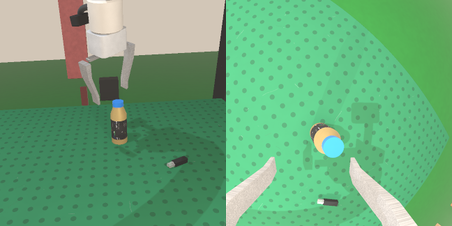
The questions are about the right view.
For the plug, what's the left/right correction for the gripper, in millimetres? Roughly is fine.
My estimate is 29 mm to the right.
Is the bottle sitting left or right of the fingertips?
Right, judging by the image.
Checking: how far is the bottle from my camera right now, in millimetres? Roughly is fine.
About 200 mm from the camera.
Advance the TCP 230 mm along its approach direction: would it remain short of the plug? (yes/no)
No
